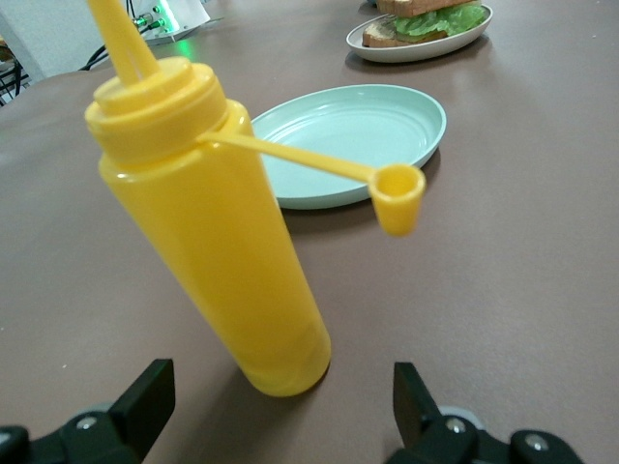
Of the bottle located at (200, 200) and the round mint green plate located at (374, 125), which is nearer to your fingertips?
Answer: the bottle
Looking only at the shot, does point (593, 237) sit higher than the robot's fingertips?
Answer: yes
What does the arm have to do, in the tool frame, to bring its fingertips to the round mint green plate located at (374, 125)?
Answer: right 2.9 inches, up 5.6 inches, forward 8.6 inches
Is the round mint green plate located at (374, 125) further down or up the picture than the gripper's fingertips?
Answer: up
